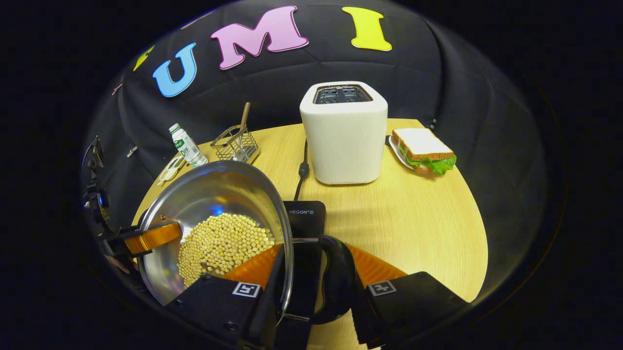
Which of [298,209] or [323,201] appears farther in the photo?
[323,201]

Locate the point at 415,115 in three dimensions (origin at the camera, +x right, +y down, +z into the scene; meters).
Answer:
(0.520, -0.363, 0.594)

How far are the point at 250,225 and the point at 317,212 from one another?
9.6cm

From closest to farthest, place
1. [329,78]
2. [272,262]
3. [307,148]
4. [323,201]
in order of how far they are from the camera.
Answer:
[272,262], [323,201], [307,148], [329,78]

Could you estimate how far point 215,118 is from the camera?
2.033 feet

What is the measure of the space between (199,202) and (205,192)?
28mm

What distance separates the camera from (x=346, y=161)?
23.3cm

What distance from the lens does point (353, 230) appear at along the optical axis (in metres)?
0.218

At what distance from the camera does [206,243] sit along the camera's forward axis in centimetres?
17.7

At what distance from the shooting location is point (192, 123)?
612 millimetres

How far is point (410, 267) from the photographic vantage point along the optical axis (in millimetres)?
151

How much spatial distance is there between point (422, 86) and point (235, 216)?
0.875m

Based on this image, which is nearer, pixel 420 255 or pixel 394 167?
pixel 420 255

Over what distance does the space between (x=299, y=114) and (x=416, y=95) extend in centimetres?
57.4

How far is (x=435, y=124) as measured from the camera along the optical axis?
23.73 inches

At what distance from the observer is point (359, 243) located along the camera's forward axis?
0.656 feet

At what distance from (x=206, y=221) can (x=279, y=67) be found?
63.1cm

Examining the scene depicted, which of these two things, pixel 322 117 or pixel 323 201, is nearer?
pixel 322 117

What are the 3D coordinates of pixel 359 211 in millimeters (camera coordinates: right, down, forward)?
(76, 59, 239)

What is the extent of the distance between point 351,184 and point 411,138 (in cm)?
17.5

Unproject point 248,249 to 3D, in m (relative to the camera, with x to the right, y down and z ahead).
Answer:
(-0.083, 0.105, 0.171)

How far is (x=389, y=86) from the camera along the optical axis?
1.627 feet

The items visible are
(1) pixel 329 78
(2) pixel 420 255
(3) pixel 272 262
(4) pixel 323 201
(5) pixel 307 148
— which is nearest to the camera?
(3) pixel 272 262
